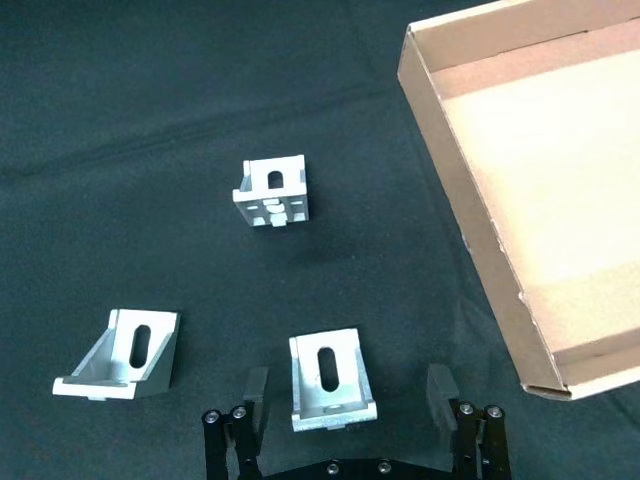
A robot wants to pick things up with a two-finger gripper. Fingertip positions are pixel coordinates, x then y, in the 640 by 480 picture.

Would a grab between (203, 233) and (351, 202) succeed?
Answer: Yes

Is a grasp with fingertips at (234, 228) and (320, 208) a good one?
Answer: Yes

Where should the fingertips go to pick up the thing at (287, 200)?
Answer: [[231, 222], [323, 207]]

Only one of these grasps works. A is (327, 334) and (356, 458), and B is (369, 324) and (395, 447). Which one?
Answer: A

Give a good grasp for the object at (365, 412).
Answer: [[271, 380], [386, 366]]

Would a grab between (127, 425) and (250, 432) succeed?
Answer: No

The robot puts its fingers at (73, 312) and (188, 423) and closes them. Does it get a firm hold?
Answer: Yes

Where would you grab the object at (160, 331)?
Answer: [[79, 346], [191, 352]]

